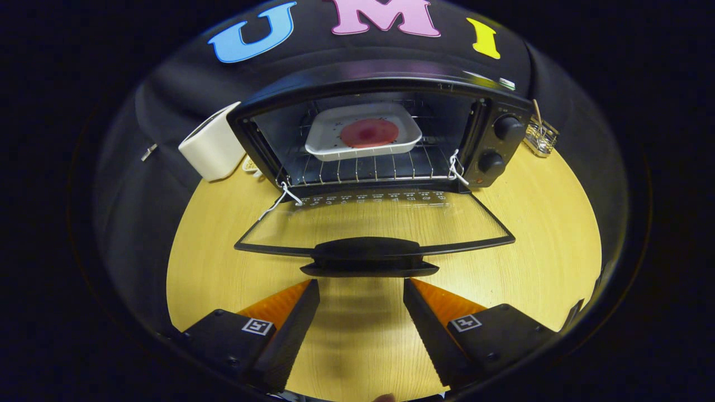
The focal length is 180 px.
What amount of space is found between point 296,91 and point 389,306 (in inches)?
10.83

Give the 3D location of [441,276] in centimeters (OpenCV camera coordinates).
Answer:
(9.7, 9.7, 19.6)

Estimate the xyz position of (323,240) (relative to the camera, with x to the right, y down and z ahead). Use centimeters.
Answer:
(-5.2, 5.0, 23.7)

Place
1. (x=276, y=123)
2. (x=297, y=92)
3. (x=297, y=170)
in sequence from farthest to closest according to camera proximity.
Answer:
(x=297, y=170), (x=276, y=123), (x=297, y=92)

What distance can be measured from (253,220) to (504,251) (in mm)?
401

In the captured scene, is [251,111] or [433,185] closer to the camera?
[251,111]

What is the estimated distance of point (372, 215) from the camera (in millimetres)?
253

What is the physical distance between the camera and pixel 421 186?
0.816 feet

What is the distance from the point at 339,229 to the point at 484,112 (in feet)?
0.800

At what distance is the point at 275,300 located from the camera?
0.337 feet

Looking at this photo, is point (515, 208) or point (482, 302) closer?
point (482, 302)

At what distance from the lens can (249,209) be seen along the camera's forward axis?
0.958ft

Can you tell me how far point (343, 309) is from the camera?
186 millimetres

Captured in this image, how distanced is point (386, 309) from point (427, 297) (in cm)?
9.8

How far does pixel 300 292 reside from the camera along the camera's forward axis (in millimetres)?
122

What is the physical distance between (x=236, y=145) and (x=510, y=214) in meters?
0.622

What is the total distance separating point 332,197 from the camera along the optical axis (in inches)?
10.86

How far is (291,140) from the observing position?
258mm

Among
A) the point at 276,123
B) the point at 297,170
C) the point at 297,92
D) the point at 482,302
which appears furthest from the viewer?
the point at 297,170

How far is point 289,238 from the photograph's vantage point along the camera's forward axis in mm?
243

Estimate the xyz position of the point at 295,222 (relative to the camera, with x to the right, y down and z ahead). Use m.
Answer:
(-0.099, 0.024, 0.259)

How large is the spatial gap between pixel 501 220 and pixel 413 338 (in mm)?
228

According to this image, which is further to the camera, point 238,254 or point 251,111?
point 238,254
